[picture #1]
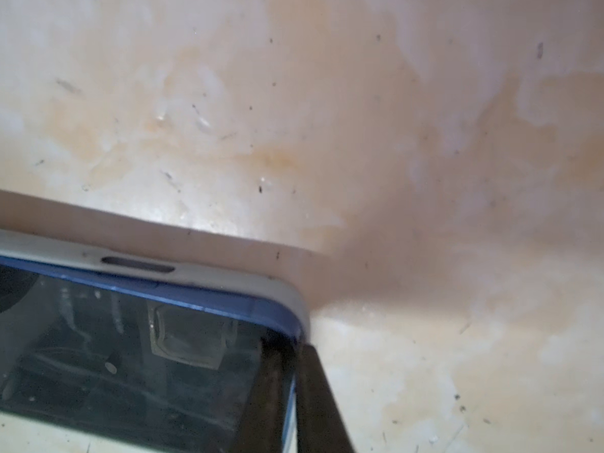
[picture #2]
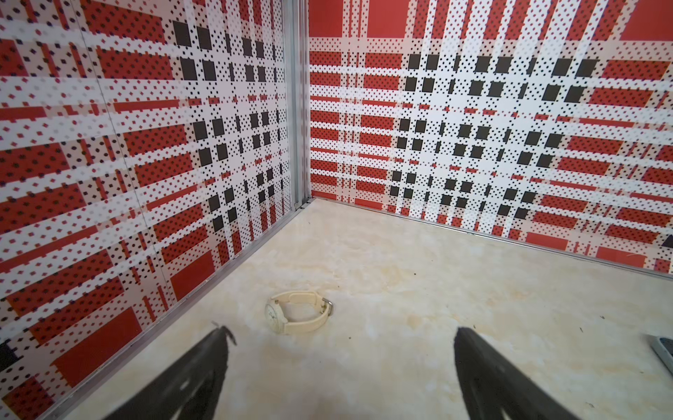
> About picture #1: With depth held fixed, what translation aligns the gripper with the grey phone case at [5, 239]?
Move 8.3 cm to the left and 2.7 cm up to align with the grey phone case at [5, 239].
